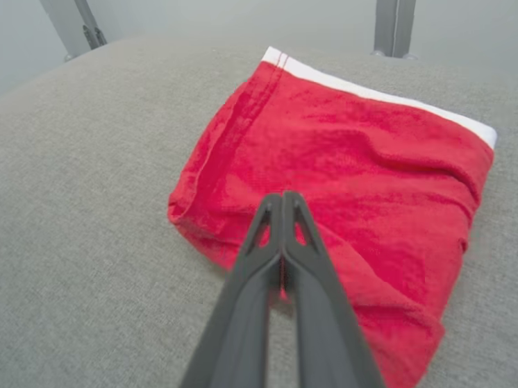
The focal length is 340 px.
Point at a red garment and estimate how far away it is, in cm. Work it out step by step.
Position in the image: (385, 157)
Endpoints: (196, 143), (458, 271)
Span in pixels = √((458 − 196)² + (271 − 143)²) = 292 px
True span ≈ 15.5 cm
Depth = focal length × true span ÷ span in pixels = 340 × 15.5 ÷ 292 = 18.0 cm
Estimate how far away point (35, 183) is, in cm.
31.3
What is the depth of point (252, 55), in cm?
44.2
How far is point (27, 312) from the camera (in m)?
0.223
